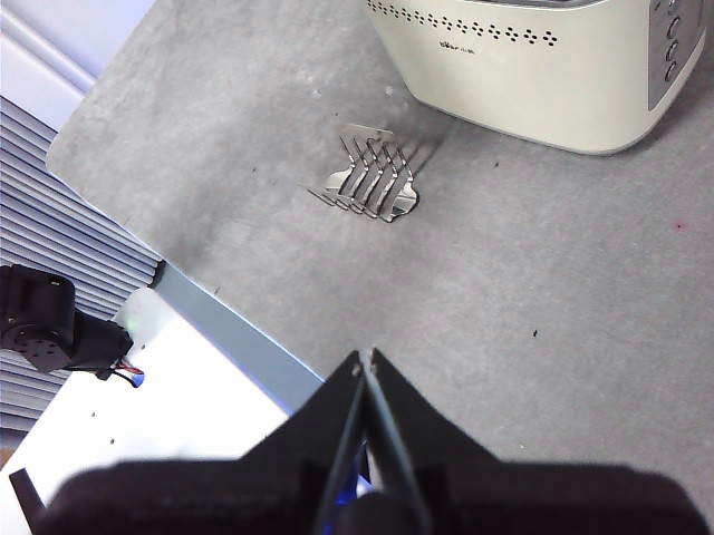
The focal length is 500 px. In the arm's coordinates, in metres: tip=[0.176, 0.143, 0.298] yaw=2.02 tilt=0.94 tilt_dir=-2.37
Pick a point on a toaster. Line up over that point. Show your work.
Toaster: at (571, 75)
Spot straight below the gripper: (525, 491)
Error right in the image ≈ 0.081 m
Error up in the image ≈ 0.243 m
Image right, in the arm's axes = (cos(yaw), sin(yaw)) = (cos(2.02), sin(2.02)) = (-0.434, 0.901)
Image up, in the arm's axes = (-sin(yaw), cos(yaw)) = (-0.901, -0.434)
Move = error right * image right + error up * image up = 0.081 * (-0.434, 0.901) + 0.243 * (-0.901, -0.434) = (-0.254, -0.032) m
Target = tip + move = (0.176, 0.143) + (-0.254, -0.032) = (-0.078, 0.111) m
Length of the move = sqrt((-0.254)^2 + (-0.032)^2) = 0.256 m
Lined up already (within 0.02 m)? 0.256 >= 0.02, so no
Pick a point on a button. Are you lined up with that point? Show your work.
Button: at (675, 22)
Spot straight below the gripper: (525, 491)
Error right in the image ≈ 0.147 m
Error up in the image ≈ 0.260 m
Image right, in the arm's axes = (cos(yaw), sin(yaw)) = (cos(2.02), sin(2.02)) = (-0.434, 0.901)
Image up, in the arm's axes = (-sin(yaw), cos(yaw)) = (-0.901, -0.434)
Move = error right * image right + error up * image up = 0.147 * (-0.434, 0.901) + 0.260 * (-0.901, -0.434) = (-0.298, 0.020) m
Target = tip + move = (0.176, 0.143) + (-0.298, 0.020) = (-0.122, 0.163) m
Length of the move = sqrt((-0.298)^2 + 0.020^2) = 0.299 m
Lined up (within 0.02 m)? 0.299 >= 0.02, so no
